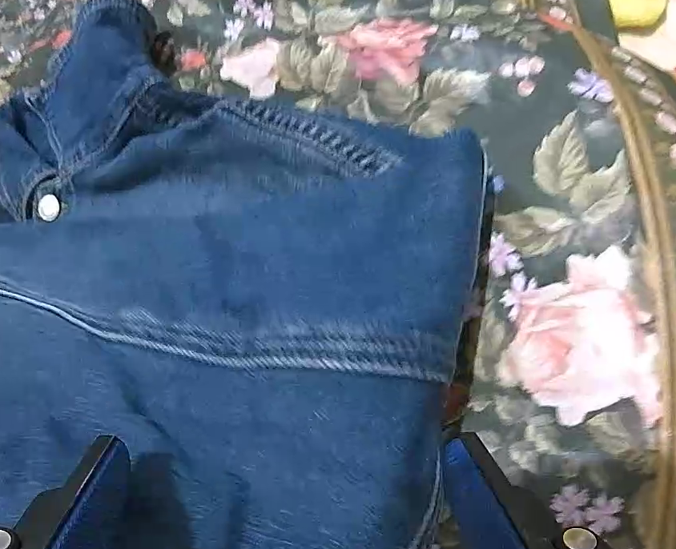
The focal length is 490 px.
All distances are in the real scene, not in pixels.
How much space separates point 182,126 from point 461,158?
0.133 metres

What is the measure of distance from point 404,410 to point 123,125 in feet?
0.689

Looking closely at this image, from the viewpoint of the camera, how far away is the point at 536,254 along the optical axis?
16.9cm

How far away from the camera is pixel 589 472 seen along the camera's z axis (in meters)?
0.136

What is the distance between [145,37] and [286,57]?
85 millimetres

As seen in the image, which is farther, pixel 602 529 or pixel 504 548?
pixel 602 529

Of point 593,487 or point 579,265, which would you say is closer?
point 593,487

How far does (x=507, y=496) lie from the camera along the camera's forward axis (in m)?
0.086

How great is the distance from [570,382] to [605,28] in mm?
233

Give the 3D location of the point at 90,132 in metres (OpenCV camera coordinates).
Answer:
(-0.144, -0.087, 0.257)

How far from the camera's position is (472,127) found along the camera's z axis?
0.640 ft

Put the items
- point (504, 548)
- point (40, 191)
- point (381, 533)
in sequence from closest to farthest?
1. point (504, 548)
2. point (381, 533)
3. point (40, 191)

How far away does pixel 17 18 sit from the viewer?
1.527 feet

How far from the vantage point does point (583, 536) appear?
0.240 feet

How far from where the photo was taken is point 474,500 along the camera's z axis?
94mm

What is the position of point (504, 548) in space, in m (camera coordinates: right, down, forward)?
(0.032, 0.050, 0.078)

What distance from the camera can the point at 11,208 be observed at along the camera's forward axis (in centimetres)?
30.6

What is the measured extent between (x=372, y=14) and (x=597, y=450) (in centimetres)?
22.6

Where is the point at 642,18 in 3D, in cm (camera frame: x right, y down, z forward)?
(21.8, -18.2, 26.2)

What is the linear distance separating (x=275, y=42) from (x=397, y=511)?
232mm

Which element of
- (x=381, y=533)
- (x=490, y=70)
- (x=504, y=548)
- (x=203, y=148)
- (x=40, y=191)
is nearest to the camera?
(x=504, y=548)

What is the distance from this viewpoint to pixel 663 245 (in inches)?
5.76
